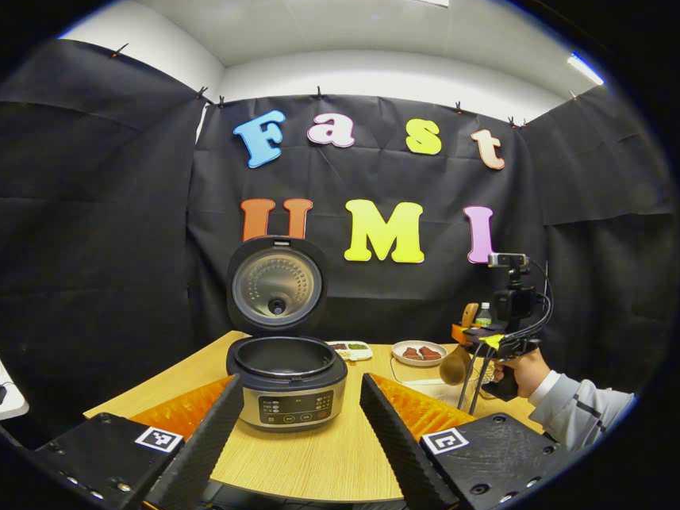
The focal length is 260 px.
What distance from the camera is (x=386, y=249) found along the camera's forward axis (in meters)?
1.045

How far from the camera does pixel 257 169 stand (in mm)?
1062

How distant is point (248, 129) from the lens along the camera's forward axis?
3.496 ft

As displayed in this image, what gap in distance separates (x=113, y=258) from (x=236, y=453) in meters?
0.843

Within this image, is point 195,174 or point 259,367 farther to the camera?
point 195,174

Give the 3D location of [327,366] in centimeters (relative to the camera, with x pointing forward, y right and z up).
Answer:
(40.1, -1.8, -22.0)

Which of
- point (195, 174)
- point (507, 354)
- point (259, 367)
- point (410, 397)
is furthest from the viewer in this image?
point (195, 174)

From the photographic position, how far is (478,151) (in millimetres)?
1025

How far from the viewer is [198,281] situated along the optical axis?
3.312ft

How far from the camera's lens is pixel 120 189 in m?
0.650

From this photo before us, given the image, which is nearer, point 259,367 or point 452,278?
point 259,367

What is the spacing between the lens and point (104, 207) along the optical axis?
1.939 ft

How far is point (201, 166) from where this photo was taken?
3.299ft

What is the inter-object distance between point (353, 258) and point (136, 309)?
91.7cm

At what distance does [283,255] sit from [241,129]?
968 mm

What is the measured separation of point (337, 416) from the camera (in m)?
0.423

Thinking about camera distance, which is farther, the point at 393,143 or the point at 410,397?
the point at 393,143

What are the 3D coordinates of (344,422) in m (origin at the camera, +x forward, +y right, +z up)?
(0.399, 0.020, -0.374)

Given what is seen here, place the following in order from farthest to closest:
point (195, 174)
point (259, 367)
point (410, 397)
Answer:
point (195, 174) → point (259, 367) → point (410, 397)

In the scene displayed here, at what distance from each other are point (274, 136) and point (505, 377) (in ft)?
4.309

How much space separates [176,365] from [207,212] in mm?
750

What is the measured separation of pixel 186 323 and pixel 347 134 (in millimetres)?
1249

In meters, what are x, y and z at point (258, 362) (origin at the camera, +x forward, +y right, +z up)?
(0.463, -0.166, -0.253)
